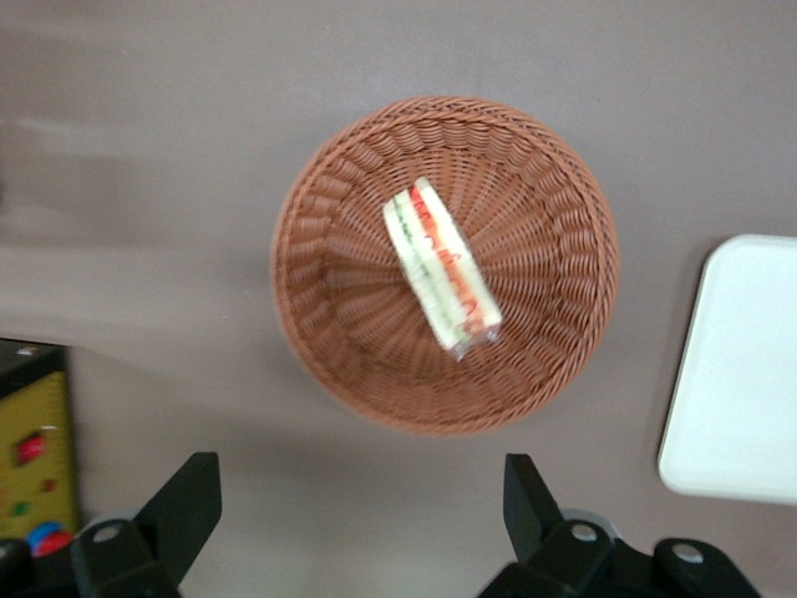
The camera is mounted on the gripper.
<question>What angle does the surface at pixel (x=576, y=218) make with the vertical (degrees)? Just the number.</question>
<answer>27</answer>
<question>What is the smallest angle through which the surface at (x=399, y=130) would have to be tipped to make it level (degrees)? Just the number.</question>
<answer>65</answer>
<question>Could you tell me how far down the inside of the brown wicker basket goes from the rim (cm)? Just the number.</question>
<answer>4.5</answer>
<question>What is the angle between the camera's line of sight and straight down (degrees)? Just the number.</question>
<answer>14</answer>
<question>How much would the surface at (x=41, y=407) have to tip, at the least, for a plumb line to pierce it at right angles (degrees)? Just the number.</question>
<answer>88</answer>
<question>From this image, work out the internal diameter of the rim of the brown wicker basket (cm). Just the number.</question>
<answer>27.4</answer>
